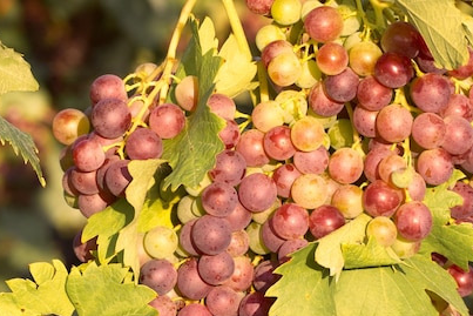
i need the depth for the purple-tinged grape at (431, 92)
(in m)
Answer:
0.618
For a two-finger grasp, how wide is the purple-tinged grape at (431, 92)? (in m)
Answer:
0.017
